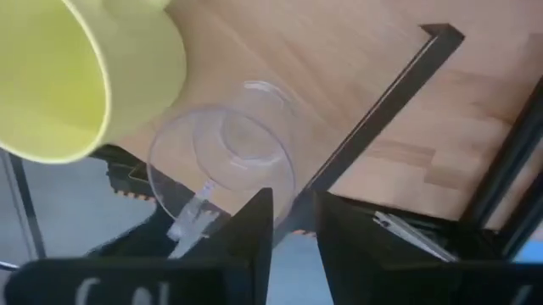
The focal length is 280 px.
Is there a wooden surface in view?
Yes, there is.
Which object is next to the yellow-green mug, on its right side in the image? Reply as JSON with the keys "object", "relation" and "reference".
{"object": "clear plastic cup", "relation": "next to", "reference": "yellow-green mug"}
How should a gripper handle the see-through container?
Grip it gently so it doesn't get crushed.
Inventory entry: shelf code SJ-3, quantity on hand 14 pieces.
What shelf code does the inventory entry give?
SJ-3
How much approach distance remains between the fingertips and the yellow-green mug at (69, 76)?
Around 7.9 cm to go.
